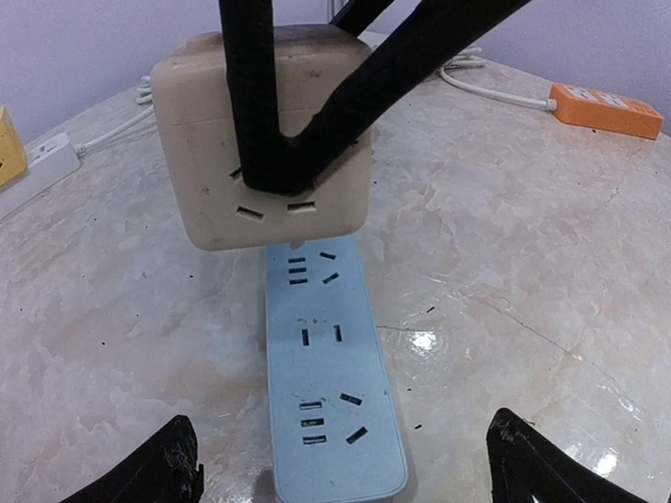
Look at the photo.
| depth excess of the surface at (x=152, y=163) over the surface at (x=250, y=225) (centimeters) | 19.2 |
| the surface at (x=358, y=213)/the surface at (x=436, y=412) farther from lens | surface at (x=436, y=412) |
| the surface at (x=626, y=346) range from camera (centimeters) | 15.3 |
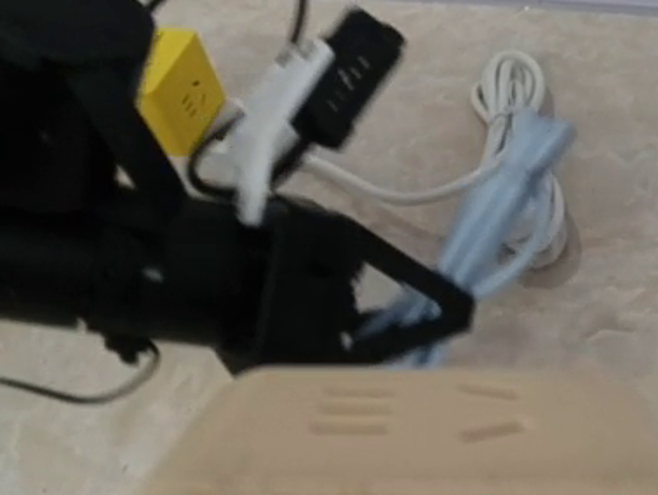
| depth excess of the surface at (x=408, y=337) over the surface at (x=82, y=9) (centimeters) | 9.1 |
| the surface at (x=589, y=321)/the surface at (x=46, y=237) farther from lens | surface at (x=589, y=321) |
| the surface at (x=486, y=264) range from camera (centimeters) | 39.4 |
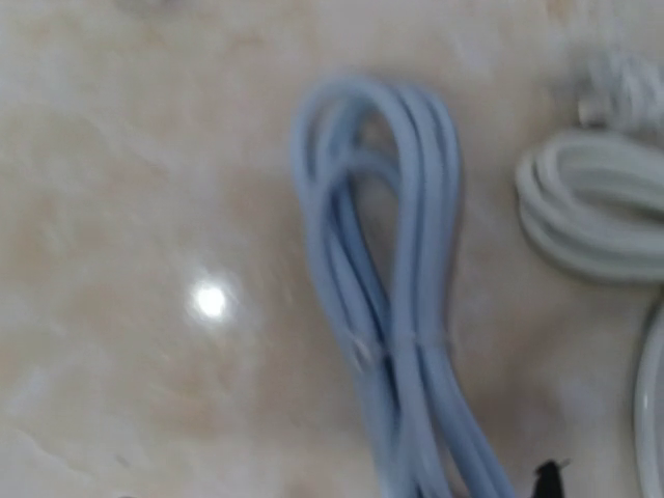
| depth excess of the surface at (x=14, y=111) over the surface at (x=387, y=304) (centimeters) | 3.6 |
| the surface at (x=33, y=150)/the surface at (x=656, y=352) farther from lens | surface at (x=33, y=150) |
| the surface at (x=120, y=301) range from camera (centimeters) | 18.8 |
